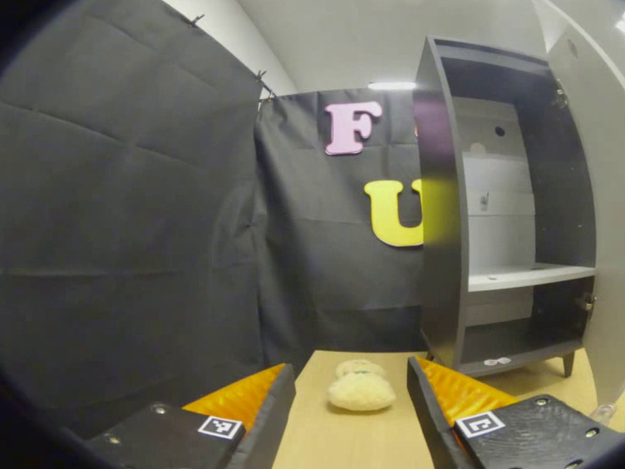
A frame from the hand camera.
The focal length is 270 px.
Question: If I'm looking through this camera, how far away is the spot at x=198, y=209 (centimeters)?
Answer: about 86 centimeters

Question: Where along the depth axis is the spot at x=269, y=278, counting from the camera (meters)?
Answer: about 1.08 meters

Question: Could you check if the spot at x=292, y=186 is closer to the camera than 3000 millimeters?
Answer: yes

